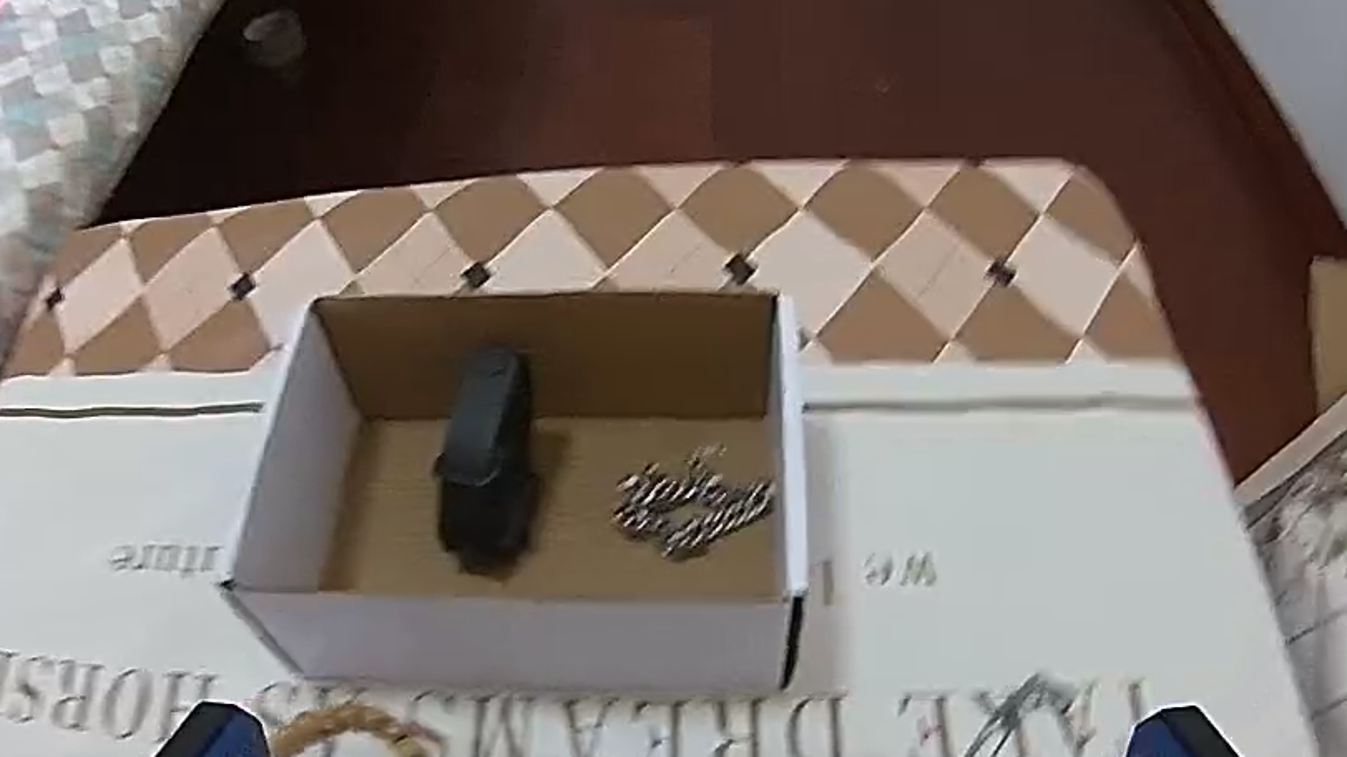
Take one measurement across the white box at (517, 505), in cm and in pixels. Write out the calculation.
True size ≈ 14.0 cm
Edges: (515, 691), (520, 296)
Apparent size = √((520 - 515)² + (691 - 296)²) = 395 px
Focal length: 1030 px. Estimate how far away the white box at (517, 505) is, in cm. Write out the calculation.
Distance = focal length · true size / apparent size = 1030 · 14.0 / 395 = 36.5 cm
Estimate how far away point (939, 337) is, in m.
0.436
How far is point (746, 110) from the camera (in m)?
1.259
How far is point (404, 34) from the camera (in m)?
1.399
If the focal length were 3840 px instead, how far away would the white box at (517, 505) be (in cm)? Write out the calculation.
Distance = focal length · true size / apparent size = 3840 · 14.0 / 395 = 136.1 cm
